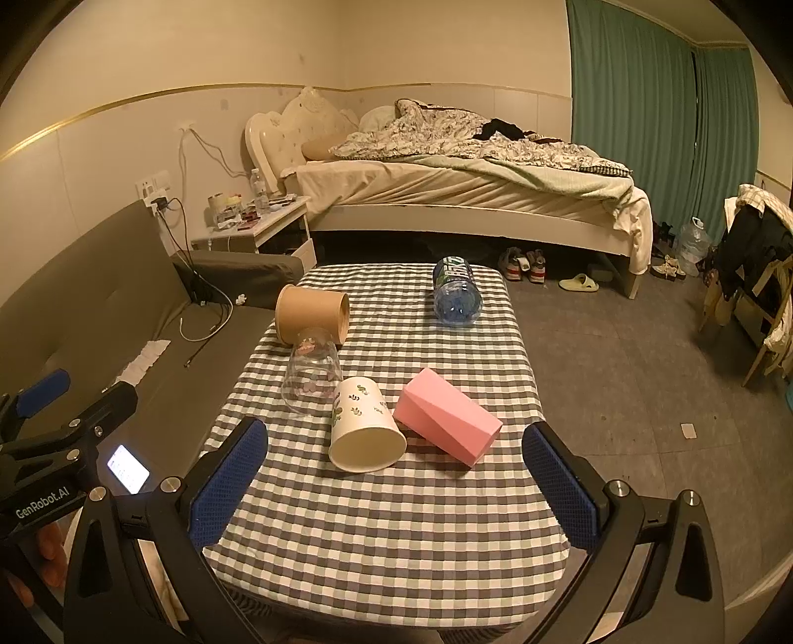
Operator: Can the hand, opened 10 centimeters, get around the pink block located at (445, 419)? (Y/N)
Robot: Y
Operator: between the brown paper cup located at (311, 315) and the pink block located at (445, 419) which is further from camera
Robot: I'd go with the brown paper cup.
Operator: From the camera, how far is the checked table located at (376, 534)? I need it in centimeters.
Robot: Close to 23.4 centimeters.
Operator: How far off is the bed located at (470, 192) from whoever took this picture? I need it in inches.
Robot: About 50.5 inches from the camera.
